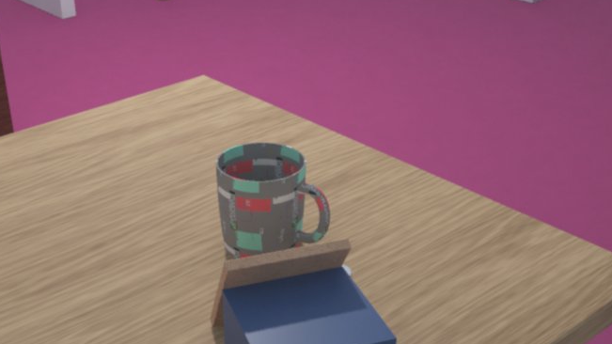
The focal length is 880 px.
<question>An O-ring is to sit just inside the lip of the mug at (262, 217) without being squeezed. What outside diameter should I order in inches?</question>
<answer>3 in</answer>
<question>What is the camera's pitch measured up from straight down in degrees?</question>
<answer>63°</answer>
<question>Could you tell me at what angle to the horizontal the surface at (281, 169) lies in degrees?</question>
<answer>89°</answer>
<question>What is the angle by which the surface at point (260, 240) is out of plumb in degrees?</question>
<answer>5°</answer>
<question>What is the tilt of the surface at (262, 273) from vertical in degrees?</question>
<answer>31°</answer>
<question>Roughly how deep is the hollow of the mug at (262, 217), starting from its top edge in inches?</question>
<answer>3 in</answer>
